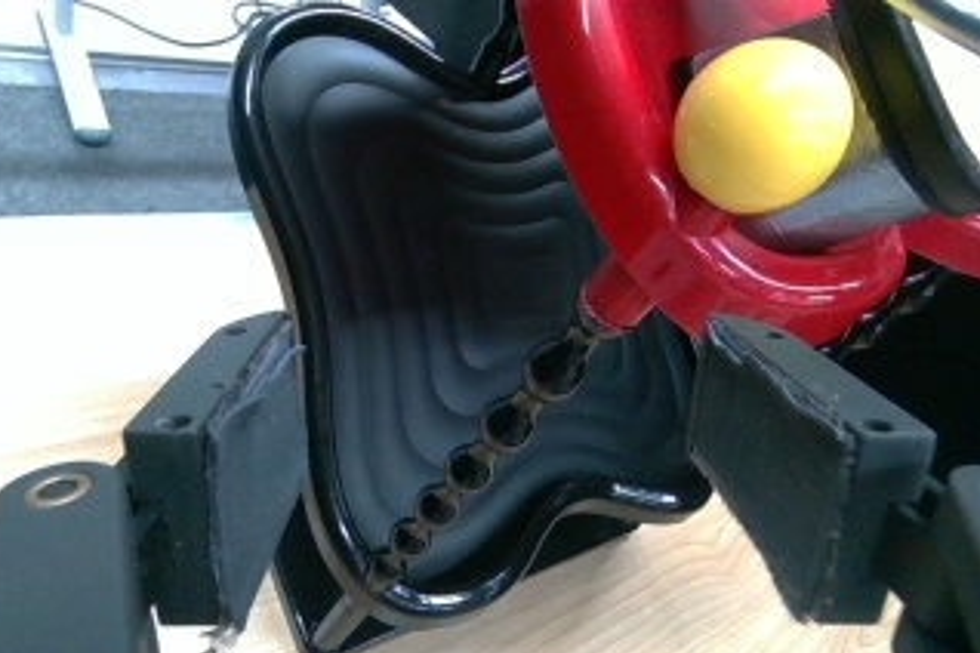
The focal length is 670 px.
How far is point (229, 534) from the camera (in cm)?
7.9
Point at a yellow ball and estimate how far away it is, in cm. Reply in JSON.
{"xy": [765, 106], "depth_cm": 11.9}
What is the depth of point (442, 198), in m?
0.36
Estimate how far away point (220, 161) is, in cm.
152.1
